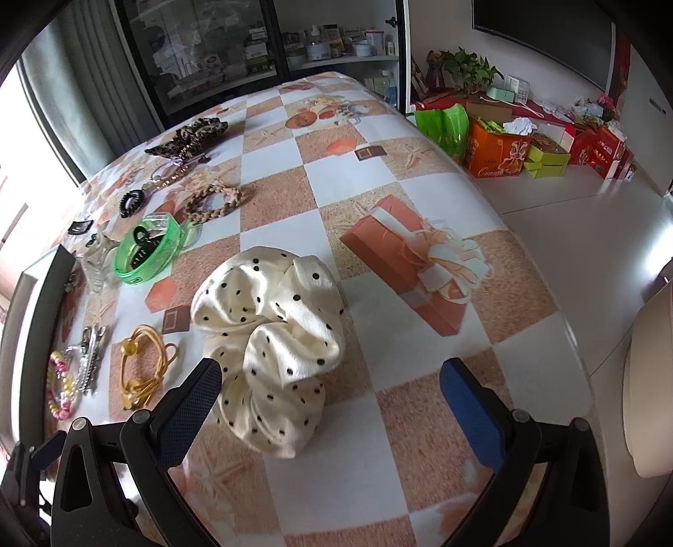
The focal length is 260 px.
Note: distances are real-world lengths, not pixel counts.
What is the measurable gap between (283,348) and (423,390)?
0.233ft

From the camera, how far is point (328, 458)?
0.10 metres

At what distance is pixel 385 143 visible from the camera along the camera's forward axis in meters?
0.21

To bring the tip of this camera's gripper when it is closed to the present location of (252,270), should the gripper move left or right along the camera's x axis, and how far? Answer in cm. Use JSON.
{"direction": "left", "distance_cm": 3.3}

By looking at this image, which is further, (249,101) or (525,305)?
(249,101)

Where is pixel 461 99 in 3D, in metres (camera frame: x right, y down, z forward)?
(0.619, -0.884, 0.859)

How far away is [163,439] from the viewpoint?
5.8 centimetres

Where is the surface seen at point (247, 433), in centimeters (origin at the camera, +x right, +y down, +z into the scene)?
(-3.7, 6.6, 9.8)

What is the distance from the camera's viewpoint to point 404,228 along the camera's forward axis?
0.520 ft

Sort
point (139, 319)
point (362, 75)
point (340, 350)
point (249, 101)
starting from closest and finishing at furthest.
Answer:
1. point (340, 350)
2. point (139, 319)
3. point (249, 101)
4. point (362, 75)

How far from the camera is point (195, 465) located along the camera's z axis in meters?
0.10

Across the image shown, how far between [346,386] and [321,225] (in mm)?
107

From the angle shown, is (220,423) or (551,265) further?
(551,265)

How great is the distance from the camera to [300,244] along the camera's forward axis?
0.557 feet

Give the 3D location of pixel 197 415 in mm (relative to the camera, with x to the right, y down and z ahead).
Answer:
(-51, 49, 81)

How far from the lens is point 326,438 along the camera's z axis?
0.11 metres

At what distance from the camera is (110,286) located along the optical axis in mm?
183

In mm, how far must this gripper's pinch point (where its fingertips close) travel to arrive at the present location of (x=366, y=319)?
28

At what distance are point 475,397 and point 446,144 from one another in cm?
115.9

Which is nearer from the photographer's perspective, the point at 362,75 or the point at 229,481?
the point at 229,481

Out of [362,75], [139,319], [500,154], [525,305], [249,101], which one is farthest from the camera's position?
[500,154]

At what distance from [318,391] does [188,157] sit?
0.32 meters

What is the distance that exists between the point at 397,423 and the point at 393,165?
185mm

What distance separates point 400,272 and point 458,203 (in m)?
0.07

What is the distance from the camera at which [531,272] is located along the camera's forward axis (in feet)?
0.41

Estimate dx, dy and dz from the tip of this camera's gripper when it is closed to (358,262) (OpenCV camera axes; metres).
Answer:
(0.016, -0.051, 0.025)

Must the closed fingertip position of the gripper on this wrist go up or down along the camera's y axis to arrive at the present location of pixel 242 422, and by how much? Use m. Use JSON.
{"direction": "down", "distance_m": 0.025}
